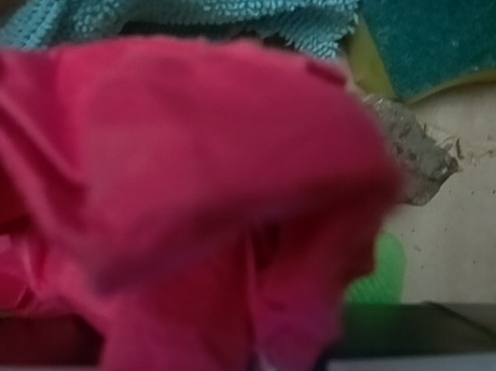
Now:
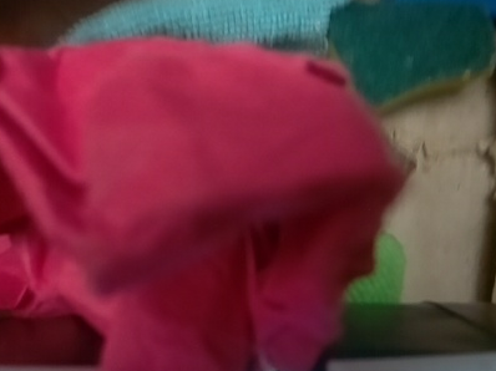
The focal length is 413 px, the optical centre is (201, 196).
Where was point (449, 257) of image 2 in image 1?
[479, 271]
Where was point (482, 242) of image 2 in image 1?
out of view
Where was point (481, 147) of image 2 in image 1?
out of view
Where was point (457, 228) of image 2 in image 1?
[491, 239]
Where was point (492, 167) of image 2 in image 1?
out of view
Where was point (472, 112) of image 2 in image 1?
out of view
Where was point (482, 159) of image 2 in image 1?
out of view
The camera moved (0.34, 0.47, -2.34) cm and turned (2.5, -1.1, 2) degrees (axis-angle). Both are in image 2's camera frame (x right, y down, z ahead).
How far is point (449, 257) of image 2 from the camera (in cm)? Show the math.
In image 1: (479, 271)
Lens distortion: too large to triangulate
Depth by eye ≈ 16.4 cm
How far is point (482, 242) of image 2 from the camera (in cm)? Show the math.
In image 1: out of view, so can't triangulate
Depth by eye ≈ 16.3 cm
